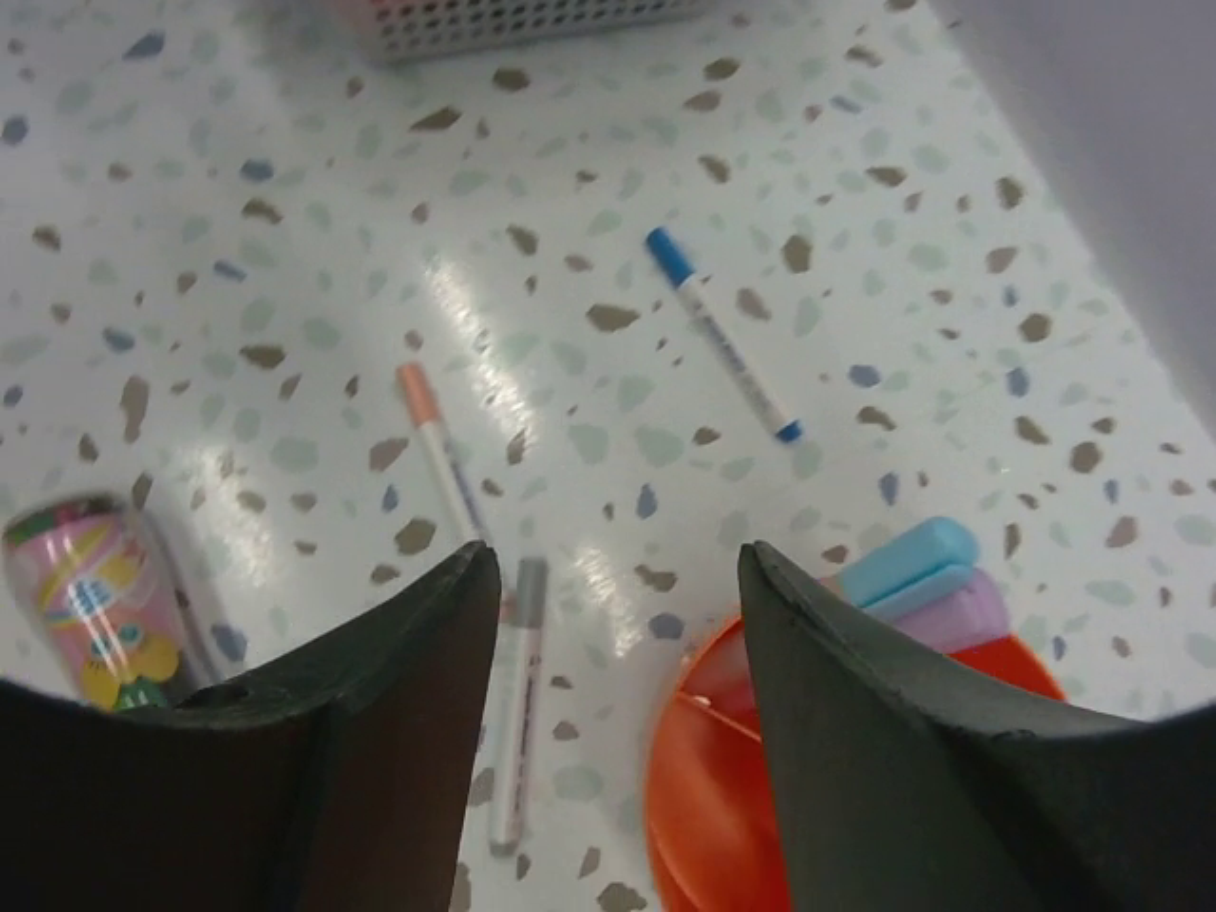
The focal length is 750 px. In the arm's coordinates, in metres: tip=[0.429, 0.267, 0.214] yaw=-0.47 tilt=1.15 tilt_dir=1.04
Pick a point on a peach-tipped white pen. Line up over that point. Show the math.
Peach-tipped white pen: at (420, 398)
Spot straight below the gripper: (569, 623)
Offset right in the image ≈ -0.070 m
Offset up in the image ≈ 0.099 m
Image right, in the arm's axes = (cos(yaw), sin(yaw)) = (cos(-0.47), sin(-0.47)) = (0.892, -0.453)
Image up, in the arm's axes = (-sin(yaw), cos(yaw)) = (0.453, 0.892)
Move = offset right · image right + offset up · image up = -0.070 · (0.892, -0.453) + 0.099 · (0.453, 0.892) = (-0.018, 0.120) m
Goal = tip + move = (0.429, 0.267) + (-0.018, 0.120) = (0.411, 0.387) m
Length of the move = √((-0.018)² + 0.120²) = 0.121 m
Lined up before moving (within 0.02 m)? 0.121 ≥ 0.02, so no
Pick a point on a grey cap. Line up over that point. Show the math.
Grey cap: at (534, 569)
Spot straight below the gripper: (569, 623)
Offset right in the image ≈ -0.016 m
Offset up in the image ≈ 0.023 m
Image right, in the arm's axes = (cos(yaw), sin(yaw)) = (cos(-0.47), sin(-0.47)) = (0.892, -0.453)
Image up, in the arm's axes = (-sin(yaw), cos(yaw)) = (0.453, 0.892)
Move = offset right · image right + offset up · image up = -0.016 · (0.892, -0.453) + 0.023 · (0.453, 0.892) = (-0.004, 0.028) m
Goal = tip + move = (0.429, 0.267) + (-0.004, 0.028) = (0.425, 0.295) m
Length of the move = √((-0.004)² + 0.028²) = 0.028 m
Lined up before moving (within 0.02 m)? 0.028 ≥ 0.02, so no
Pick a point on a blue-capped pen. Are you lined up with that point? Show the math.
Blue-capped pen: at (669, 257)
Spot straight below the gripper: (569, 623)
Offset right in the image ≈ 0.045 m
Offset up in the image ≈ 0.174 m
Image right, in the arm's axes = (cos(yaw), sin(yaw)) = (cos(-0.47), sin(-0.47)) = (0.892, -0.453)
Image up, in the arm's axes = (-sin(yaw), cos(yaw)) = (0.453, 0.892)
Move = offset right · image right + offset up · image up = 0.045 · (0.892, -0.453) + 0.174 · (0.453, 0.892) = (0.119, 0.135) m
Goal = tip + move = (0.429, 0.267) + (0.119, 0.135) = (0.548, 0.402) m
Length of the move = √(0.119² + 0.135²) = 0.180 m
Lined up (within 0.02 m)? 0.180 ≥ 0.02, so no
